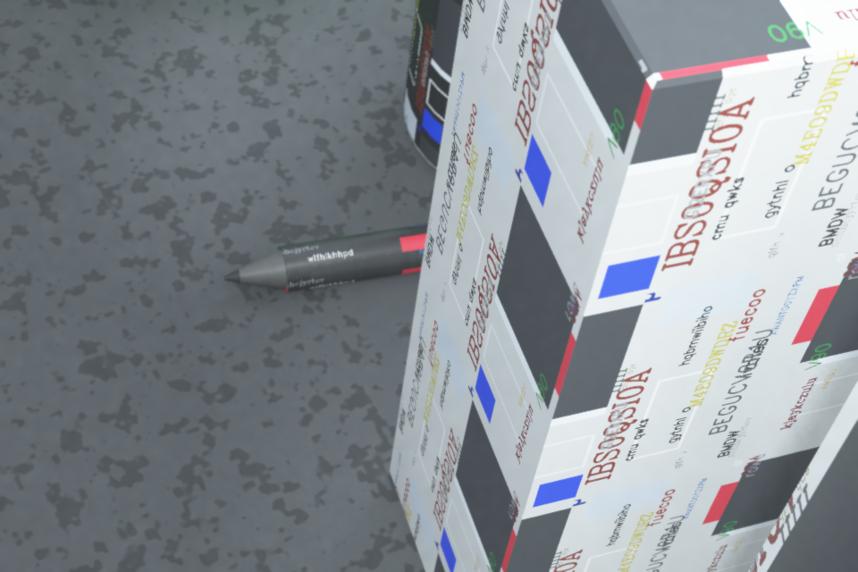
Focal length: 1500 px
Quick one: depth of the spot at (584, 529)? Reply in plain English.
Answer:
In camera coordinates, the spot at (584, 529) has a depth of 30cm.
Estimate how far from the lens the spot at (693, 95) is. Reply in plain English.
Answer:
The spot at (693, 95) is at a depth of 20cm.
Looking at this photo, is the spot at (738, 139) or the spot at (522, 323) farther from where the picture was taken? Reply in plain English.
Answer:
Checking the spot at (738, 139) against the spot at (522, 323), the farther from the camera turns out to be the spot at (522, 323).
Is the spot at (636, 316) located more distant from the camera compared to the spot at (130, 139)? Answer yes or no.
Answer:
no
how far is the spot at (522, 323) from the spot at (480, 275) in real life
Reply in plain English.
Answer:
The distance of the spot at (480, 275) from the spot at (522, 323) is about 2cm.
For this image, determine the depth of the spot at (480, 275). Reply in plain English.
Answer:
The picture puts the spot at (480, 275) at a depth of 28cm.
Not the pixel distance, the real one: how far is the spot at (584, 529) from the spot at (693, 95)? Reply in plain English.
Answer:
The 3D distance between the spot at (584, 529) and the spot at (693, 95) comes to 12cm.
